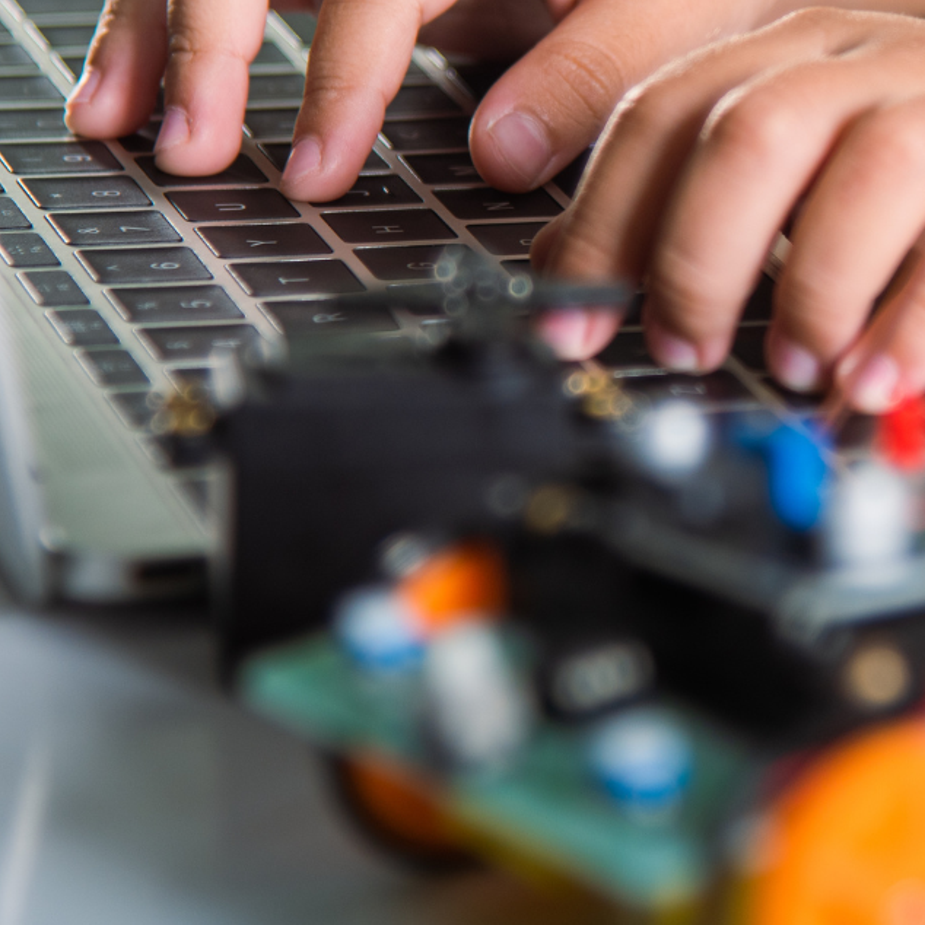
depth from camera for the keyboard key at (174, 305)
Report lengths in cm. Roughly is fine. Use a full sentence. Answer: Measured from the camera, the keyboard key at (174, 305) is 40 centimetres away.
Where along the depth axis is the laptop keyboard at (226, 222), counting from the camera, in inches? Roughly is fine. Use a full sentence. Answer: The laptop keyboard at (226, 222) is at a depth of 17 inches.
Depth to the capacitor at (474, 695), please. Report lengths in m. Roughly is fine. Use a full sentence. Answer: The capacitor at (474, 695) sits 0.27 metres from the camera.
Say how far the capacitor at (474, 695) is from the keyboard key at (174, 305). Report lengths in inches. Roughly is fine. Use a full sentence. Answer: The distance separating the capacitor at (474, 695) and the keyboard key at (174, 305) is roughly 6 inches.
